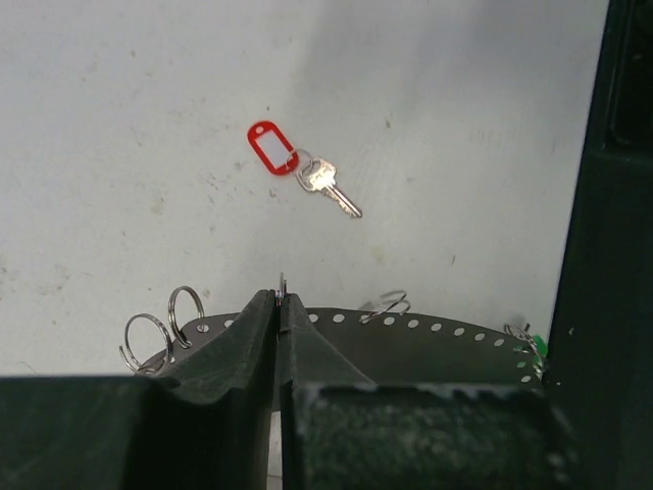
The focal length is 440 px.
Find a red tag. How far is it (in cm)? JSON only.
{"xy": [268, 142], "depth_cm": 30.5}
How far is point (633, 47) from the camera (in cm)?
27.4
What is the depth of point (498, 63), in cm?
29.6
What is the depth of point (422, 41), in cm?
31.3
